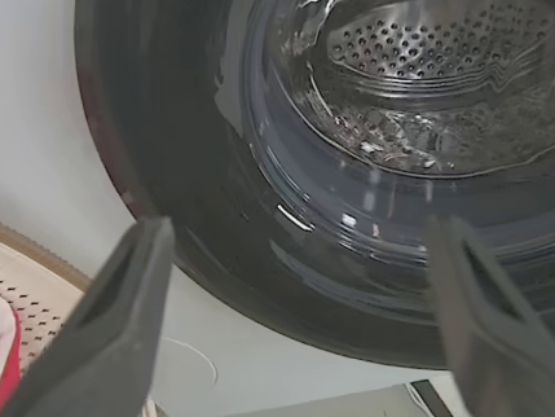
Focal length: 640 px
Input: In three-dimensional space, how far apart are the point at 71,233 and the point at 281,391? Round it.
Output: 29 centimetres.
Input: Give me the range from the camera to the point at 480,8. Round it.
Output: 42 centimetres.
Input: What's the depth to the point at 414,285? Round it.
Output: 52 centimetres.
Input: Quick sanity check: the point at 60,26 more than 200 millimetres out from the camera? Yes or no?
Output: Yes.
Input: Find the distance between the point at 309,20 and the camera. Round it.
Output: 42 centimetres.
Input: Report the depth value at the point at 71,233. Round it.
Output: 56 centimetres.
